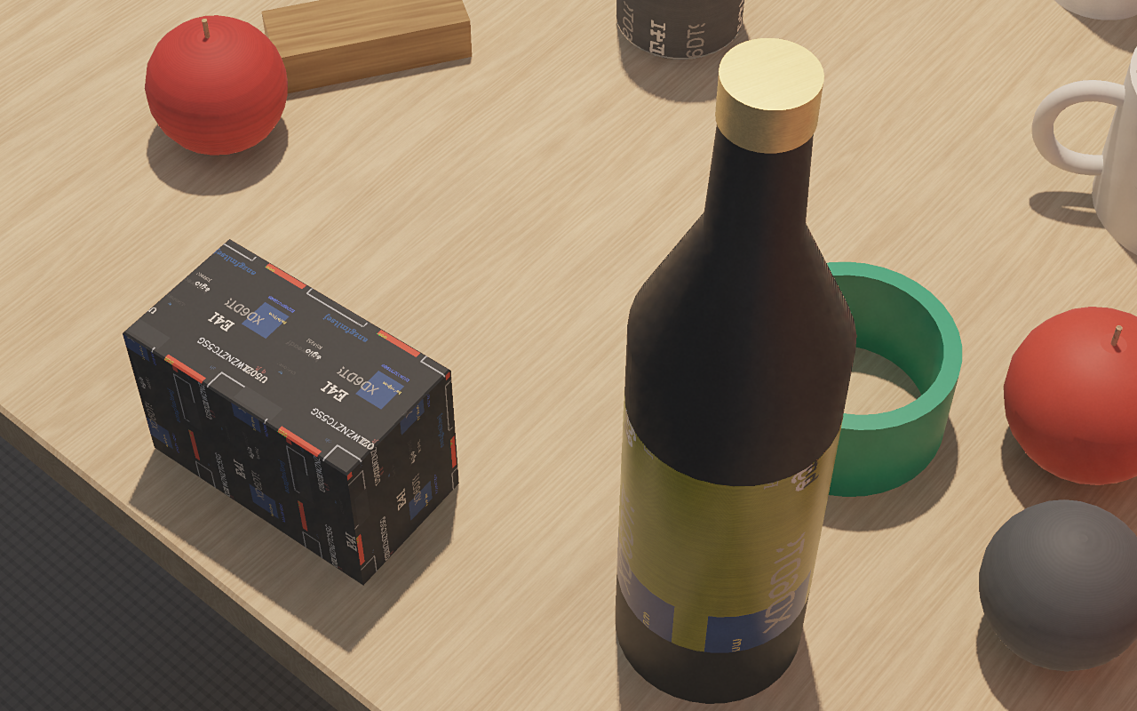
The z-distance from the camera to point [821, 649] is 30.5 in.
Depth-wise, of point [375, 416] and point [303, 273], the nearer is point [375, 416].
Checking the ball at [1061, 585] against the bottle at [734, 403], the farther from the camera turns out to be the ball.
In the real scene, the block at [365, 38] and the ball at [1061, 585] are separated by 17.7 in, point to point.
The camera's distance to the block at [365, 38] comes out to 38.0 in.
Judging by eye, the mug at [1114, 156] is 35.2 in from the camera.
The segment joining the bottle at [734, 403] and the mug at [1114, 156] has a length of 14.3 in.
